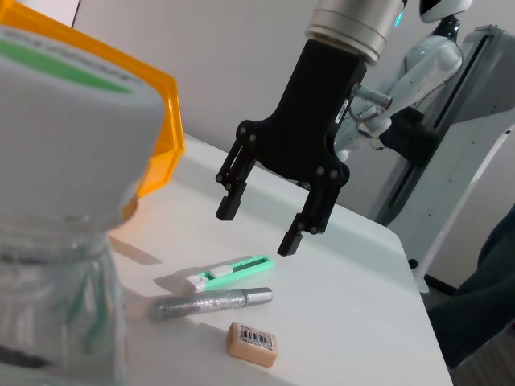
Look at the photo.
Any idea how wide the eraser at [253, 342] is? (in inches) 0.9 in.
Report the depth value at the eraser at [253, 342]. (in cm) 32.0 cm.
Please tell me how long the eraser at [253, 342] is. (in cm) 3.5 cm.
